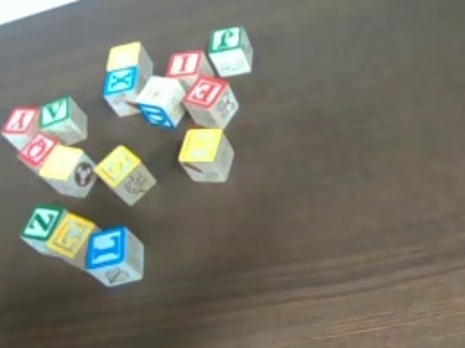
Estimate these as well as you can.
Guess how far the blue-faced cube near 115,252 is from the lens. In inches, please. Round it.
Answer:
16 in
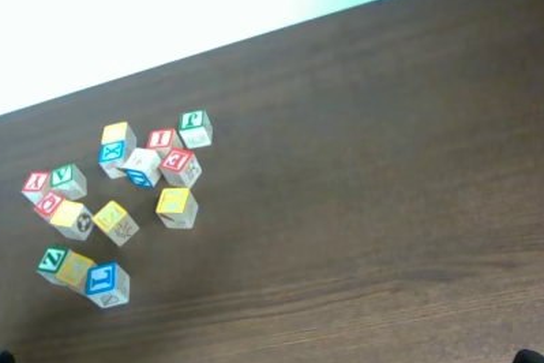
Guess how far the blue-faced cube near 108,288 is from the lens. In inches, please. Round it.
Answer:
16 in
